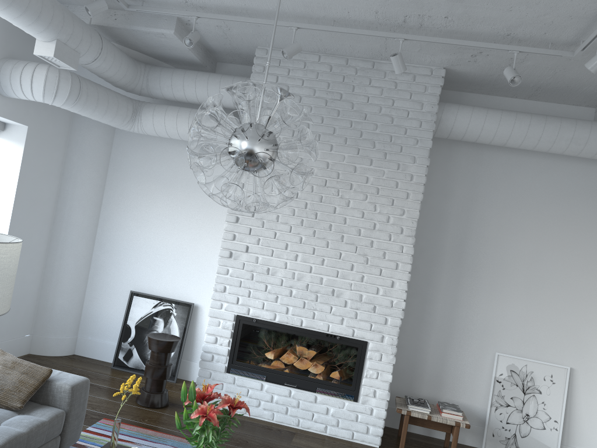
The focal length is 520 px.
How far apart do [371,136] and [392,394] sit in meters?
2.41

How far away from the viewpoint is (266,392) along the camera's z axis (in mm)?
4461

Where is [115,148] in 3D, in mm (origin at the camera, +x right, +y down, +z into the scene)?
(-1918, -792, 5426)

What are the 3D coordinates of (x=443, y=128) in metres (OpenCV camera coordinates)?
(1.26, -0.82, 4.47)

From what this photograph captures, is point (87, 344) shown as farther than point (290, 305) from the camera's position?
Yes

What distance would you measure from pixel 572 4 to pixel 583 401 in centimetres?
339

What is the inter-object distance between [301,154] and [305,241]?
76 centimetres

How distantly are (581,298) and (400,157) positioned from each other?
2100mm

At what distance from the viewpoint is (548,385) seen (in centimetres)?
460

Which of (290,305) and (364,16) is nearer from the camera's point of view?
(364,16)

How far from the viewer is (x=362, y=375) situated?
4.34 metres

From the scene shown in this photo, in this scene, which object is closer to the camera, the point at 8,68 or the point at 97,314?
the point at 8,68

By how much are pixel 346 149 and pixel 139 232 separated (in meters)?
2.36

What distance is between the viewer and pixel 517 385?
4640 millimetres

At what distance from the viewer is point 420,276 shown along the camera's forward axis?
4.87m

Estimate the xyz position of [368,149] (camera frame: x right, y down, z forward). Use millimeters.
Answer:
(595, -635, 4419)

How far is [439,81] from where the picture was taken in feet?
14.2

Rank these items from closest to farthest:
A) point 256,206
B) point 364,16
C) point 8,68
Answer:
point 256,206
point 364,16
point 8,68

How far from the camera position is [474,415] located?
15.5ft

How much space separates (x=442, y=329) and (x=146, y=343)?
288 centimetres

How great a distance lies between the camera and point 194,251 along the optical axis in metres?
5.24

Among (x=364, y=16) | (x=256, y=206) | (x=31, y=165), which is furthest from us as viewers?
(x=31, y=165)

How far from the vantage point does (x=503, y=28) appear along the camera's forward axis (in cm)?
347
